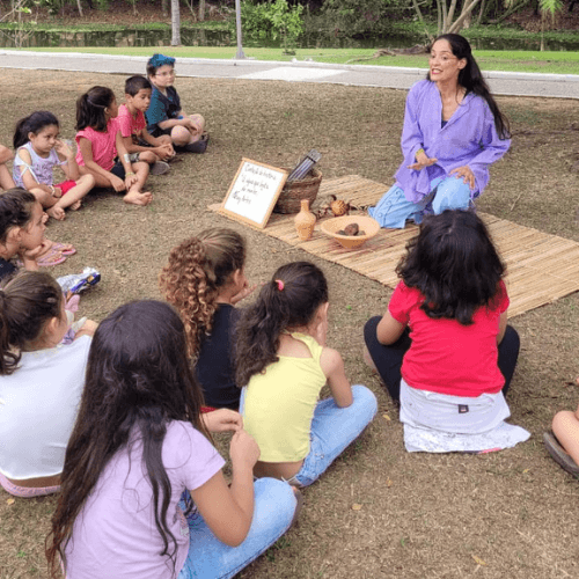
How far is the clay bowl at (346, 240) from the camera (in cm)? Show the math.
Endpoints: (320, 229), (380, 229)
Actual size ≈ 40.5 cm
Apparent size = 380 − 320 = 60 px
Focal length ≈ 670 px
Distance from the camera = focal length × actual size / apparent size = 670 × 40.5 / 60 = 452.2 cm
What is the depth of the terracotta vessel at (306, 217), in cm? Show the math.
Endpoints: (305, 199), (305, 241)
Actual size ≈ 29.1 cm
Apparent size = 241 − 199 = 42 px
Distance from the camera = focal length × actual size / apparent size = 670 × 29.1 / 42 = 464.2 cm
